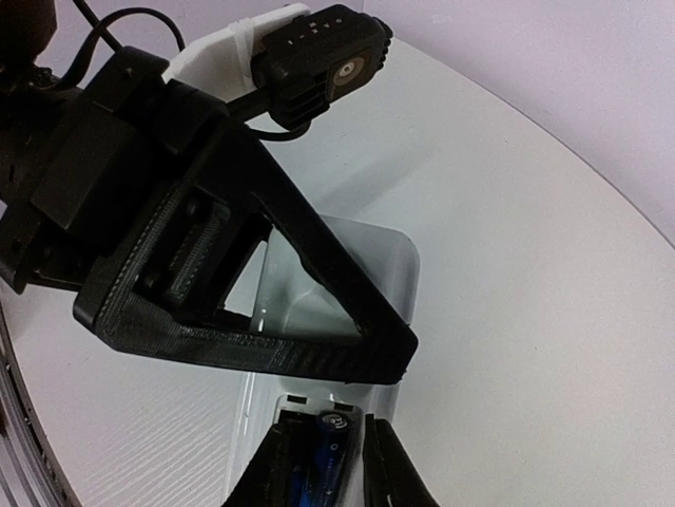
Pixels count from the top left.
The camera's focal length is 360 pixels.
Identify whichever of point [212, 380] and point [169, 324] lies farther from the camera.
point [212, 380]
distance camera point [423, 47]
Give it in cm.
57.6
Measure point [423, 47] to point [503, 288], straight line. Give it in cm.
48.6
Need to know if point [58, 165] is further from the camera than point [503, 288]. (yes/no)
no
